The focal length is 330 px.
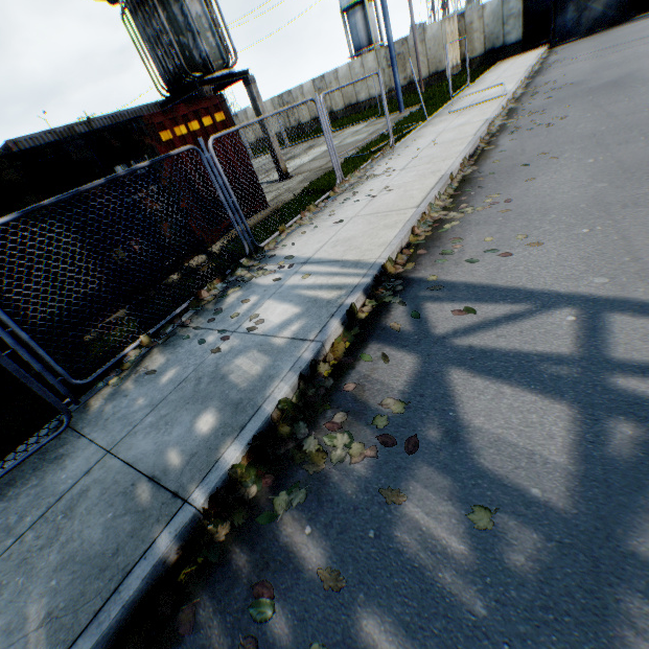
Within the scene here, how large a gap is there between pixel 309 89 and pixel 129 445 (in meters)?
34.3

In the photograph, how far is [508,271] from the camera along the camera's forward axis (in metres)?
3.96

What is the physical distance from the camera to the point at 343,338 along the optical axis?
3896mm

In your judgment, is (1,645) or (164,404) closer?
(1,645)

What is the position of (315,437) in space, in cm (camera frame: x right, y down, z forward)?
(-8, 99, 291)

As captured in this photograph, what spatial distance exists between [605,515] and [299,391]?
2381 mm

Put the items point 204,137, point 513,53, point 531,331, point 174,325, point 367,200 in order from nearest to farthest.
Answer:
1. point 531,331
2. point 174,325
3. point 367,200
4. point 204,137
5. point 513,53

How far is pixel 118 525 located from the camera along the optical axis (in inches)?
102

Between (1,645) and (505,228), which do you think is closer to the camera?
(1,645)

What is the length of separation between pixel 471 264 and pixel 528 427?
2503mm

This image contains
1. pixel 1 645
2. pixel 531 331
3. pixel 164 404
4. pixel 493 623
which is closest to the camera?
pixel 493 623

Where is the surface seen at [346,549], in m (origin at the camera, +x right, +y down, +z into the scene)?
(0.14, 1.43, 2.11)

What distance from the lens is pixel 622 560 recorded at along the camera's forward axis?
1.67 meters

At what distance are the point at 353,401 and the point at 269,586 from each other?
4.95 ft

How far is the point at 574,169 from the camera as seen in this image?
566cm

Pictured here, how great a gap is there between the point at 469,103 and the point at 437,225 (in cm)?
1148

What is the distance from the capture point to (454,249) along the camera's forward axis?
4.81 meters

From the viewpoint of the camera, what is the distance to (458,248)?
4.79 metres

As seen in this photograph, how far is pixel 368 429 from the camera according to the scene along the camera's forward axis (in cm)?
280

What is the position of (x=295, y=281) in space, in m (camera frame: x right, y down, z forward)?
(-0.46, -0.66, 5.20)

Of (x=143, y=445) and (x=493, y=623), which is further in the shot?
(x=143, y=445)

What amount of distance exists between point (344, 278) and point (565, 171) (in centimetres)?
437

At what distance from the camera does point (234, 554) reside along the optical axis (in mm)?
2313
